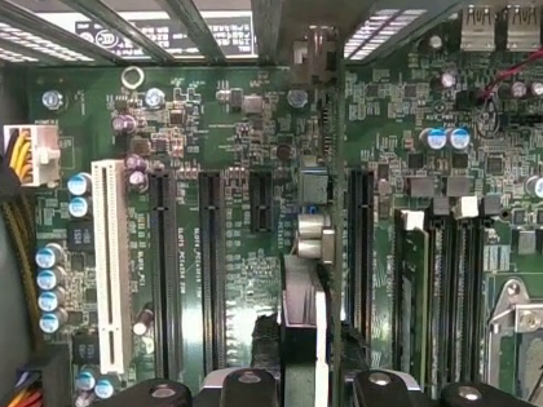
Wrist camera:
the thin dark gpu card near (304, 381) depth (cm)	13
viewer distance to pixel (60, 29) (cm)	14
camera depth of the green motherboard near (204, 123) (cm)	21
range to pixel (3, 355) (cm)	20
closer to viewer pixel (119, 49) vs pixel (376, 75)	pixel (119, 49)
